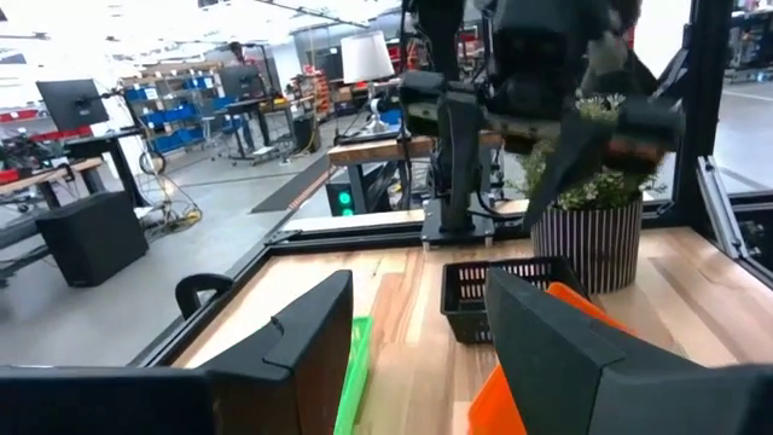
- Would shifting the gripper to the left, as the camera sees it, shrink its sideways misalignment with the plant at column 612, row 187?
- No.
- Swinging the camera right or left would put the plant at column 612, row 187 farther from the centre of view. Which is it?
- Left.
